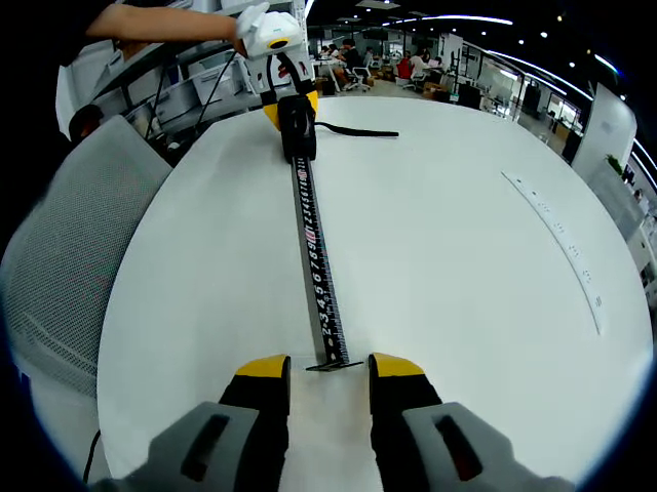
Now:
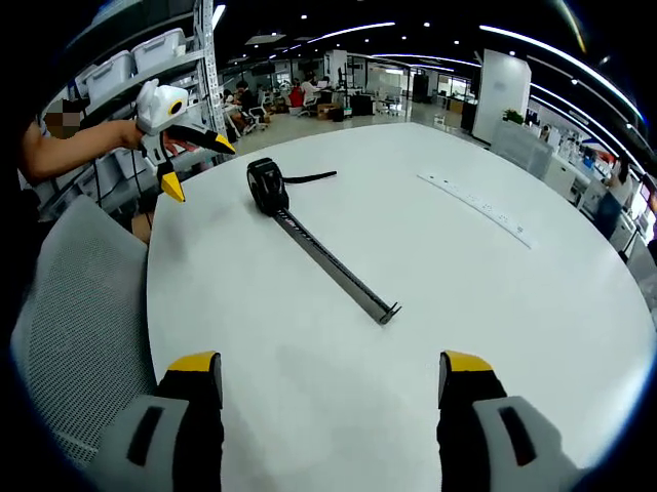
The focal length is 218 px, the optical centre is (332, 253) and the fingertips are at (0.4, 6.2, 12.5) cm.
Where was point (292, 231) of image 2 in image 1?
[297, 184]
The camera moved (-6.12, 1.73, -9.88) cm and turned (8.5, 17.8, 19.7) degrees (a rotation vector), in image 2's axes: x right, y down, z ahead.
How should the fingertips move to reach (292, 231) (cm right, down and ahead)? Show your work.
Same point in image 1: (297, 184)
Lens distortion: small
With the camera's turn undone = (297, 184) rotated by (-8.5, -17.8, -19.7) degrees = (206, 241)
Parallax in x = 206 - 292 = -86 px
Pixels from centre = 206 - 332 = -126 px
Depth = (focal length * move right - pixels from centre * move ahead) / parallax = (218 * (-6.12) - (-126) * (-9.88)) / (-86) = (-1334.16 - 1244.88) / (-86) = -2579.04 / (-86) = 30.0 cm
Right of the camera ≈ -5.6 cm
Down from the camera ≈ -3.2 cm
Offset = (right, down, depth) - fingertips = (-5.6, -3.2, 30.0) - (0.4, 6.2, 12.5) = (-6.0, -9.4, 17.5) cm
Would closing now pinch that exact spot? no
